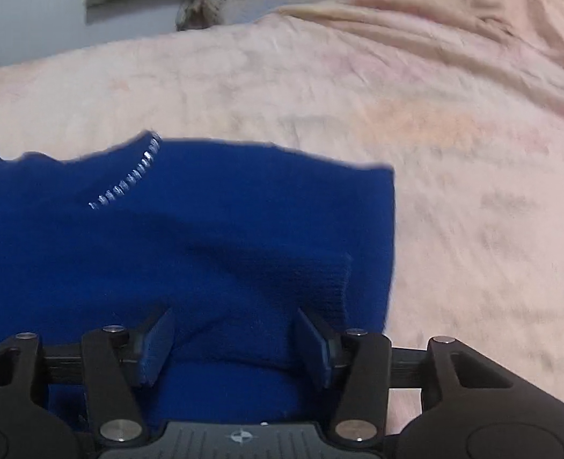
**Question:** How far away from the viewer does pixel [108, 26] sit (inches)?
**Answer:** It's about 44.8 inches away.

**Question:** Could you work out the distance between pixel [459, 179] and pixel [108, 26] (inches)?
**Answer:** Estimated: 51.5 inches.

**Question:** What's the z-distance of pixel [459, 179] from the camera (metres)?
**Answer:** Maybe 0.237 metres.

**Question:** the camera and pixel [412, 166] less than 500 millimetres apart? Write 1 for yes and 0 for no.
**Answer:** 1

